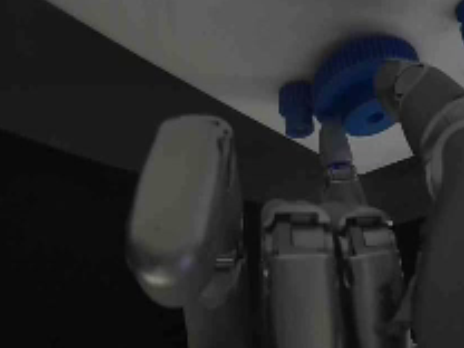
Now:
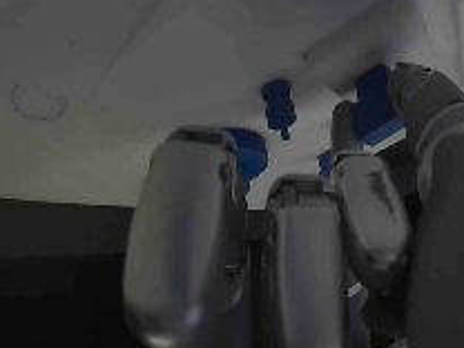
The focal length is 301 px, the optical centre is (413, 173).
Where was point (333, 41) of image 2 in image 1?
out of view
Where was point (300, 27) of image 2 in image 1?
out of view
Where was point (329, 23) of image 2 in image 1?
out of view
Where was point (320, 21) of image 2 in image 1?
out of view
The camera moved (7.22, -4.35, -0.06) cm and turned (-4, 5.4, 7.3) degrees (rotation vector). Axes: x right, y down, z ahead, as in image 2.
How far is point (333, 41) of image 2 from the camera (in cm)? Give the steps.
In image 1: out of view, so can't triangulate
Depth by eye ≈ 11.6 cm
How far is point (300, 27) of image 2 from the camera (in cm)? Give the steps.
In image 1: out of view, so can't triangulate
Depth by eye ≈ 10.6 cm
